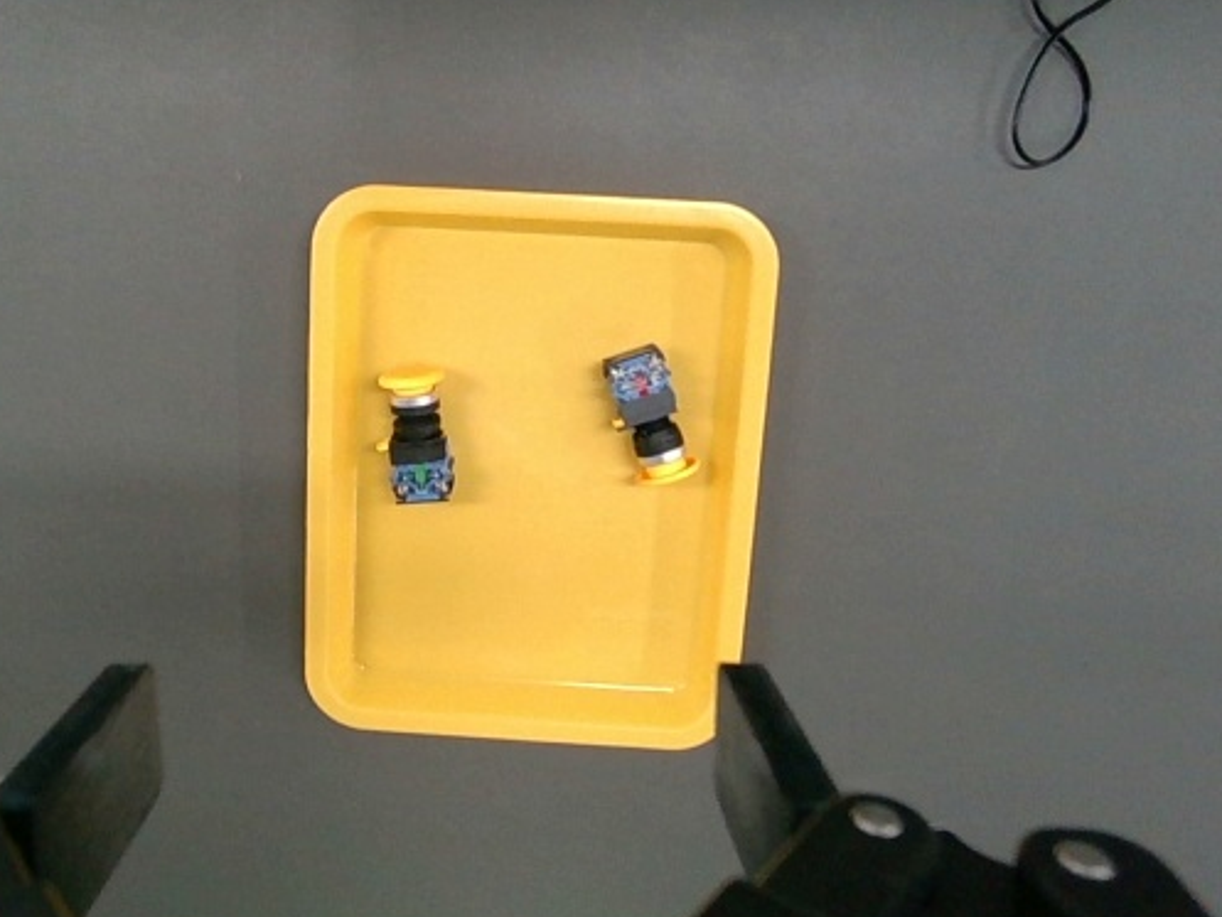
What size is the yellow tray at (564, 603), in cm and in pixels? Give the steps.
Physical size ≈ 33.1 cm
Opposite edges: (521, 738), (548, 195)
Size in the image = √((548 - 521)² + (738 - 195)²) = 544 px
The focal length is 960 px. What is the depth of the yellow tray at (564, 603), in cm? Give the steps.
Distance from the camera = focal length · physical size / size in the image = 960 · 33.1 / 544 = 58.4 cm
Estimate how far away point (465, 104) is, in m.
0.554
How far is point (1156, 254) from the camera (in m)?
0.546
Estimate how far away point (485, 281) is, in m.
0.568
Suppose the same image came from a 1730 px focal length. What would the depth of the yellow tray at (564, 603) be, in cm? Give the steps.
Distance from the camera = focal length · physical size / size in the image = 1730 · 33.1 / 544 = 105.3 cm
